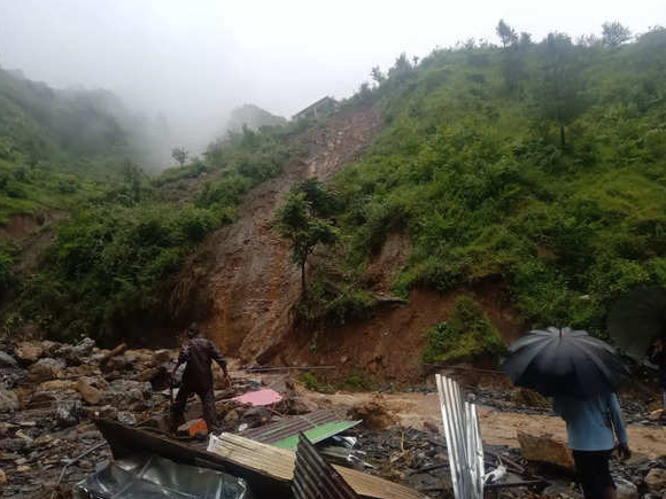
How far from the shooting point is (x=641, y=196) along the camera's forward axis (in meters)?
10.5

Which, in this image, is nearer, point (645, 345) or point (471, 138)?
point (645, 345)

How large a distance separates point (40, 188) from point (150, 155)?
26.8 m

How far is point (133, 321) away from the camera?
51.6 ft

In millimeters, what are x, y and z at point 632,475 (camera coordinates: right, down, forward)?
(2864, 2166, 4264)

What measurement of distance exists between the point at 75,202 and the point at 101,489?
3206 centimetres

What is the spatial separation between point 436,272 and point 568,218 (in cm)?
335

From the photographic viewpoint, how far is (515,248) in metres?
10.6

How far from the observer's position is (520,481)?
4156 millimetres

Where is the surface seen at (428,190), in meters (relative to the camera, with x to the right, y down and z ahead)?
(2.94, -1.80, 13.57)

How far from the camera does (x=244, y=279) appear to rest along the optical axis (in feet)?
49.9

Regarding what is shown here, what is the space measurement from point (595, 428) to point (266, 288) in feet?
40.2

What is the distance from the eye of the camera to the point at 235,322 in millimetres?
13922

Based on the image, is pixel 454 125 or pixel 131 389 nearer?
pixel 131 389

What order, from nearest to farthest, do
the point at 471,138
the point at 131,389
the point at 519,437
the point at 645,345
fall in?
1. the point at 645,345
2. the point at 519,437
3. the point at 131,389
4. the point at 471,138

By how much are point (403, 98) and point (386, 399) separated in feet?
80.9

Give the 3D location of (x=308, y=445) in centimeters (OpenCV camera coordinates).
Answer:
(-18, 145, 328)

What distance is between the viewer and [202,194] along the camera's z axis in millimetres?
21622

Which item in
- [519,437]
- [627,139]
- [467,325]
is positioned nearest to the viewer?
[519,437]

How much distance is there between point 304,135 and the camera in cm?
3094

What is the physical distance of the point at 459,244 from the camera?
11.5 m

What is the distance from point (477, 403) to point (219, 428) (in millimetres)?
4659

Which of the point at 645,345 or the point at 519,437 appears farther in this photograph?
the point at 519,437
